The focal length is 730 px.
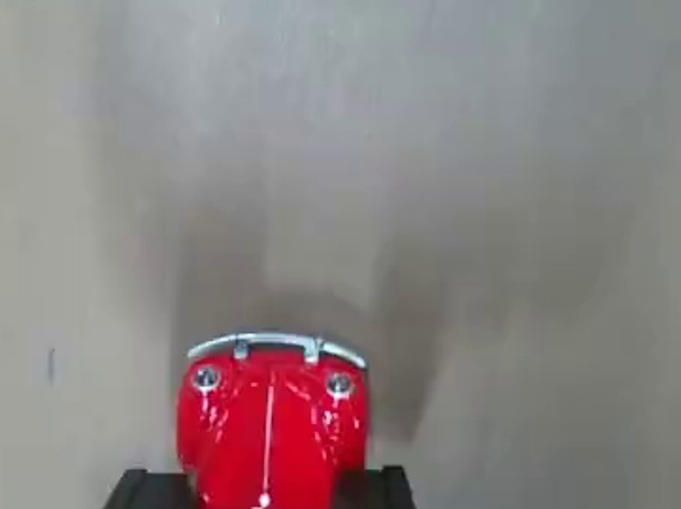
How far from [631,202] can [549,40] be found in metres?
0.04

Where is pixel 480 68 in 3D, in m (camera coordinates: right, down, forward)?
(0.032, -0.043, 0.173)

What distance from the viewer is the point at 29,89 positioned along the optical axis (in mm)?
177

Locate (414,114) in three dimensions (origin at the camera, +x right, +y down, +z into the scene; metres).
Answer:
(0.017, -0.033, 0.175)

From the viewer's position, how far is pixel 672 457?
185 mm

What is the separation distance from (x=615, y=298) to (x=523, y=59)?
62 mm

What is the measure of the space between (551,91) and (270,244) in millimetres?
76

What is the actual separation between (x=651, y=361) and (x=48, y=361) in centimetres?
15.3

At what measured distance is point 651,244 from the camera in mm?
178

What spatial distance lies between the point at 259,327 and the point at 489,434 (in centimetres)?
6.4

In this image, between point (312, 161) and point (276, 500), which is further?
point (312, 161)

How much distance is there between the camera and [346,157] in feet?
0.58

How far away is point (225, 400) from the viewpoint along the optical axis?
145 millimetres

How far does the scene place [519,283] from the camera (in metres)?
0.18

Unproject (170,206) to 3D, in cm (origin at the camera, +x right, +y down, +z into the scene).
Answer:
(-4.2, -1.2, 18.0)

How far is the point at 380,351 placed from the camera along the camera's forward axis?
0.602ft

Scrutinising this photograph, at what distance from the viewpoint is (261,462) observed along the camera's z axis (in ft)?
0.46

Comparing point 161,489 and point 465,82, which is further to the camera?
point 465,82

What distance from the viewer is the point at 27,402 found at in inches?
7.41

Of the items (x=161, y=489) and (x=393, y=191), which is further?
(x=393, y=191)

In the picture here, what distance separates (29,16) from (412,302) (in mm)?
116
